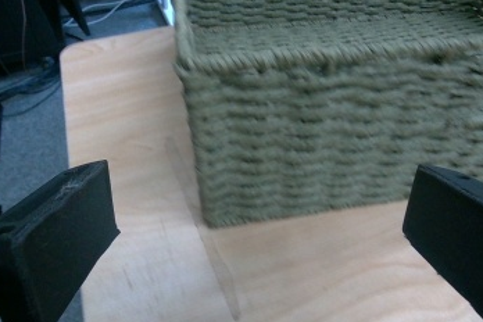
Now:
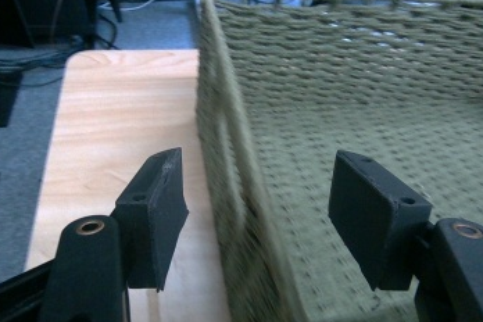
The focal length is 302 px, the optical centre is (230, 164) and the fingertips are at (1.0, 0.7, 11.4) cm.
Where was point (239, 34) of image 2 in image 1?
out of view
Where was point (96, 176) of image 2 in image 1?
[120, 148]
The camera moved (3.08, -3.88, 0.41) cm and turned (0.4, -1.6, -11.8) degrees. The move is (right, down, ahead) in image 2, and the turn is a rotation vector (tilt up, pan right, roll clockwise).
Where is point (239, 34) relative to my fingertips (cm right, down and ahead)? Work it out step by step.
Same point in image 1: out of view, so can't triangulate
Depth by eye ≈ 25.6 cm
Right of the camera = (x - centre x) × depth / focal length = (239 - 230) × 25.6 / 302 = 0.8 cm
Down from the camera = (y - centre y) × depth / focal length = (34 - 164) × 25.6 / 302 = -11.0 cm
Offset = (right, down, depth) - fingertips = (0.8, -11.0, 25.6) - (1.0, 0.7, 11.4) = (-0.2, -11.7, 14.2) cm
Would the fingertips close on that exact spot? no
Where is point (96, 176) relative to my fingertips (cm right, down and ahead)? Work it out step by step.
Same point in image 1: (120, 148)
Lens distortion: small
Corrected for the turn = (120, 148) rotated by (-0.4, 1.6, 11.8) degrees = (135, 129)
Parallax in y = 129 - 176 = -47 px
Pixels from centre = 129 - 164 = -35 px
Depth = (focal length × move down - pixels from centre × move ahead) / parallax = (302 × (-3.88) - (-35) × 0.41) / (-47) = (-1171.76 - (-14.35)) / (-47) = -1157.41 / (-47) = 24.6 cm
Right of the camera = (x - centre x) × depth / focal length = (96 - 230) × 24.6 / 302 = -10.9 cm
Down from the camera = (y - centre y) × depth / focal length = (176 - 164) × 24.6 / 302 = 1.0 cm
Offset = (right, down, depth) - fingertips = (-10.9, 1.0, 24.6) - (1.0, 0.7, 11.4) = (-11.9, 0.3, 13.2) cm
Would the fingertips close on that exact spot? no
